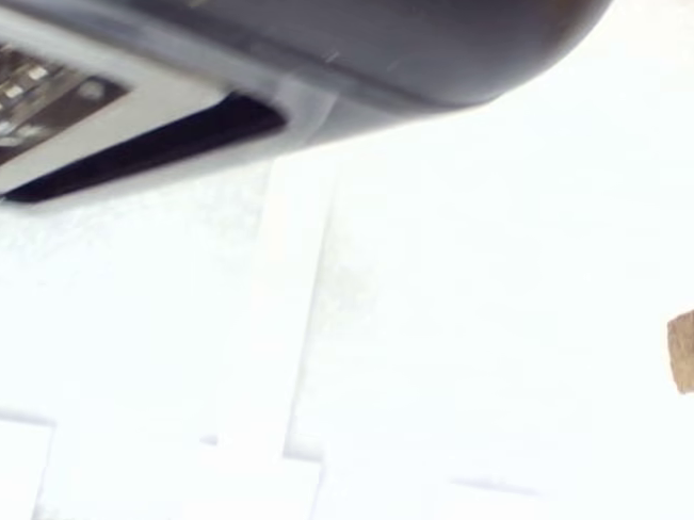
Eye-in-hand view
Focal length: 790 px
- What's the depth of the spot at pixel 563,519 in this frame? Give it in m. A rough figure will do.
= 0.48
- Is the gap between the camera and the spot at pixel 658,423 smaller than 0.2m? True or false?
= False.
- Depth reading at the spot at pixel 95,346? Give it in m. A rough figure will do.
= 0.45
- How long would a straight line from the spot at pixel 95,346 to the spot at pixel 281,437 be? Give it in m. A rough figure will do.
= 0.11
- Estimate how far from the lens the spot at pixel 394,375 is. Give it in m. A rough figure will do.
= 0.47
